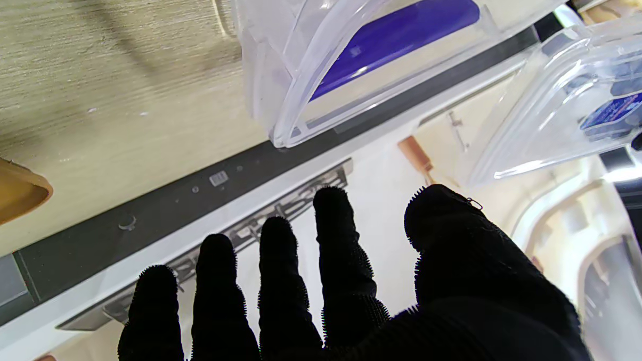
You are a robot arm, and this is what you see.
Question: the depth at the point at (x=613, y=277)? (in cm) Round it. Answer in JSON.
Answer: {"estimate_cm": 85}

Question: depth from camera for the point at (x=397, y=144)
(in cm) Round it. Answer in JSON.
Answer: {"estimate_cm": 66}

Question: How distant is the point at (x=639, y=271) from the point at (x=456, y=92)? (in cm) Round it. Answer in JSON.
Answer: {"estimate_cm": 74}

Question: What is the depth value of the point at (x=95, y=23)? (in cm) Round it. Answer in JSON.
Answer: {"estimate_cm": 11}

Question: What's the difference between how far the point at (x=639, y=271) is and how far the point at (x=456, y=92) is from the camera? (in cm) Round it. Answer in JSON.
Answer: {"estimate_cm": 12}

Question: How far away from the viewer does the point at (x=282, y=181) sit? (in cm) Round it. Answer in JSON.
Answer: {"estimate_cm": 50}

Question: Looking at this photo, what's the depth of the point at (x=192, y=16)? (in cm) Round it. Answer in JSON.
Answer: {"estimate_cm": 13}

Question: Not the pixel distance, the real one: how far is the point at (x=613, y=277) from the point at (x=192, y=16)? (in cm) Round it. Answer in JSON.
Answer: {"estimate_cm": 118}

